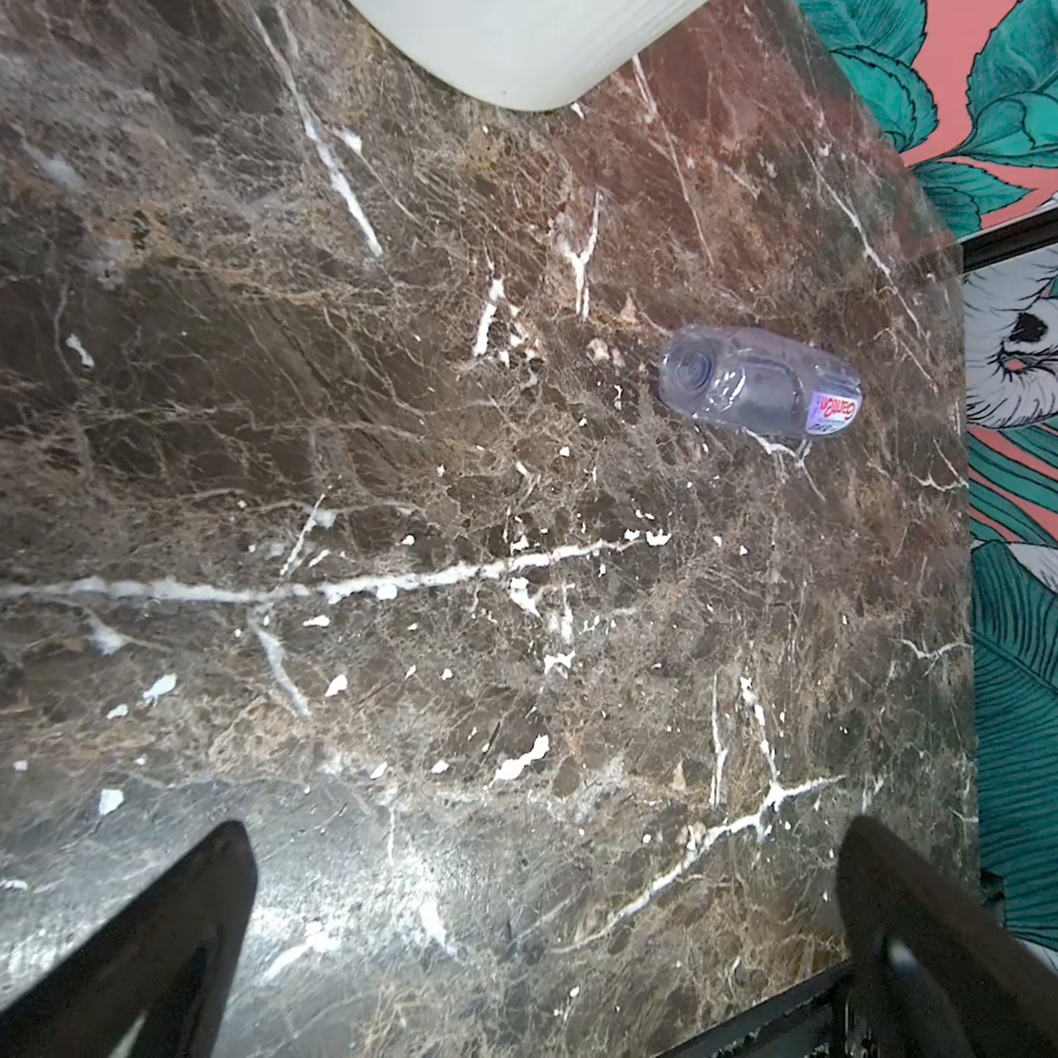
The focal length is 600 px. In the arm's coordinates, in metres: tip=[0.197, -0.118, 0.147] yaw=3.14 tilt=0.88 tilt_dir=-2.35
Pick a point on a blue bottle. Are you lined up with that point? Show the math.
Blue bottle: at (737, 376)
Where the gripper would land, going straight down: (264, 714)
Gap right in the picture: about 0.210 m
Gap up in the picture: about 0.140 m
Picture right, in the arm's axes = (cos(yaw), sin(yaw)) = (cos(3.14), sin(3.14)) = (-1.000, 0.002)
Picture up, in the arm's axes = (-sin(yaw), cos(yaw)) = (-0.002, -1.000)
Move = gap right * picture right + gap up * picture up = 0.210 * (-1.000, 0.002) + 0.140 * (-0.002, -1.000) = (-0.210, -0.140) m
Goal = tip + move = (0.197, -0.118) + (-0.210, -0.140) = (-0.013, -0.258) m
Distance to move = sqrt((-0.210)^2 + (-0.140)^2) = 0.252 m
Lined up (within 0.02 m)? 0.252 >= 0.02, so no
